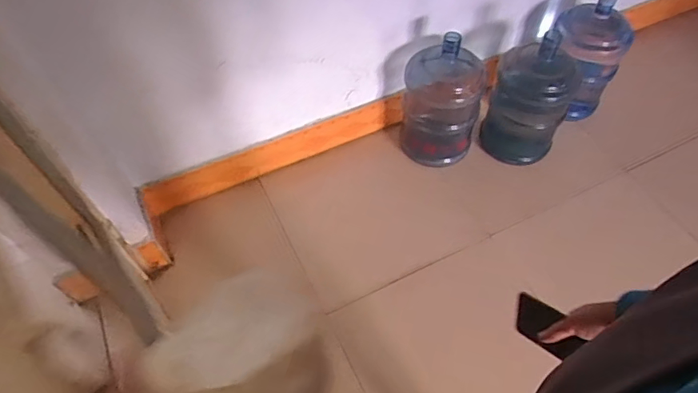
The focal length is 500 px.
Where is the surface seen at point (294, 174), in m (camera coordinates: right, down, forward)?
(-0.221, -0.088, 2.039)

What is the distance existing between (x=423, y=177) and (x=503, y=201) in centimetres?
41.1

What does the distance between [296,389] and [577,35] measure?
5.881ft

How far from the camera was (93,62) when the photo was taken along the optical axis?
4.313ft

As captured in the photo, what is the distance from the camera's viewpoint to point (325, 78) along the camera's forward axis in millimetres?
1731

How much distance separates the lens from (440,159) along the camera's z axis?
1.91 meters

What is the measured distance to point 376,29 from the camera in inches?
67.62

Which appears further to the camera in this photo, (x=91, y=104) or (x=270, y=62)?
(x=270, y=62)

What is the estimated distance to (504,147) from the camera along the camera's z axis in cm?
190.7

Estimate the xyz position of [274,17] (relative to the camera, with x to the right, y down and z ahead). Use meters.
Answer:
(-0.221, -0.534, 1.493)

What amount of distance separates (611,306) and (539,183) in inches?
69.32

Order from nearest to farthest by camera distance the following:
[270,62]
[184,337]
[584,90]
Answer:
[184,337] < [270,62] < [584,90]

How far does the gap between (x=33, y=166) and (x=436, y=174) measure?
5.264 feet

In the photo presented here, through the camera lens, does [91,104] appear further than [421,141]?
No

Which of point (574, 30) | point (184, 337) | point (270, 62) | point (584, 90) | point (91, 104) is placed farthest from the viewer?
point (584, 90)

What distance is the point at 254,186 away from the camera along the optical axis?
6.427 feet

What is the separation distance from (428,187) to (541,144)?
565mm

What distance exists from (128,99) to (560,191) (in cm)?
190.0

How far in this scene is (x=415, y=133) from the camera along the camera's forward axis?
180.6 centimetres

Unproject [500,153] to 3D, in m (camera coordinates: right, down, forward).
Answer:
(0.592, -0.169, 1.944)

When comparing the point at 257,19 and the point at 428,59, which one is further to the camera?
the point at 428,59

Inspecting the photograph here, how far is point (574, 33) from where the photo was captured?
1735 millimetres

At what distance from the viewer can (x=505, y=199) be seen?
2339 mm
